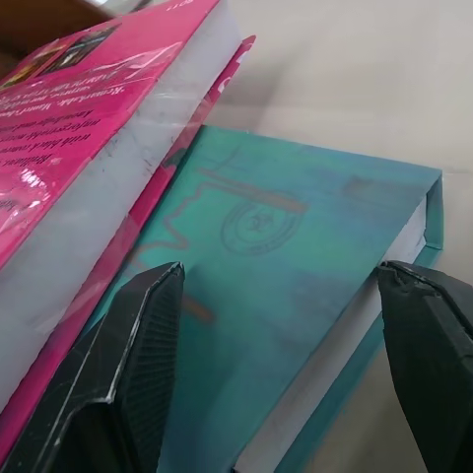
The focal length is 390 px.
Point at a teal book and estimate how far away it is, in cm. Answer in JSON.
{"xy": [280, 229], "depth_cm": 10.8}
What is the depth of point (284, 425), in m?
0.086
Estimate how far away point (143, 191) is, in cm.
13.3
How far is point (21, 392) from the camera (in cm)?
9.6
